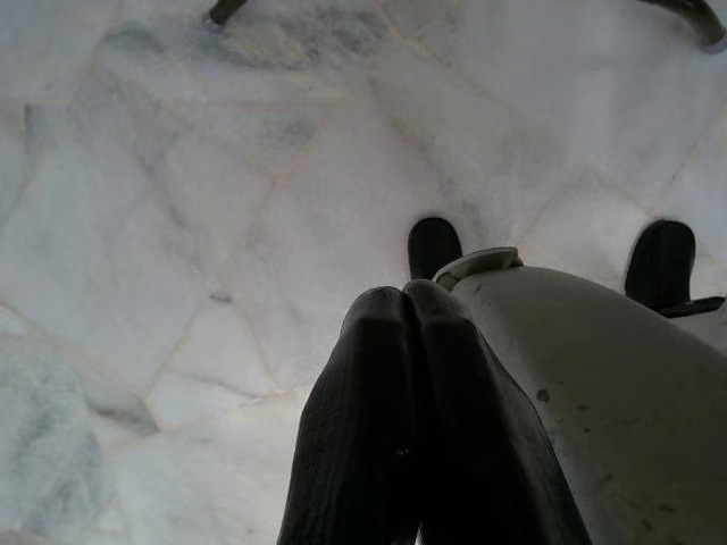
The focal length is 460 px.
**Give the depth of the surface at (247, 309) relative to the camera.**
26.5 in

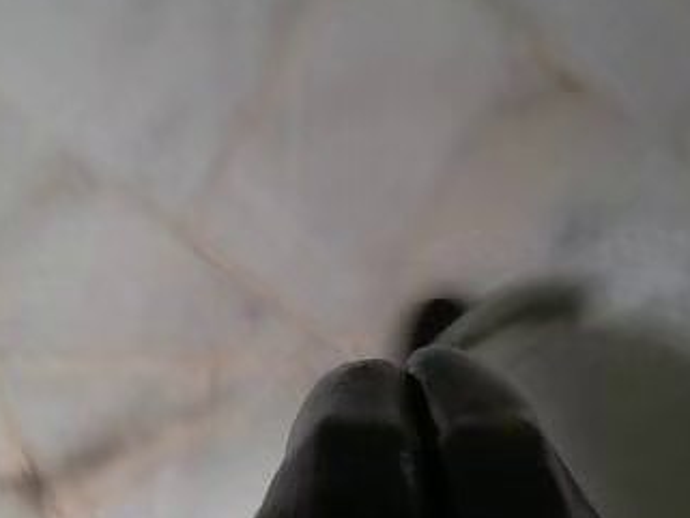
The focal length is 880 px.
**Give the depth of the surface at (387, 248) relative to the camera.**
25.4 in

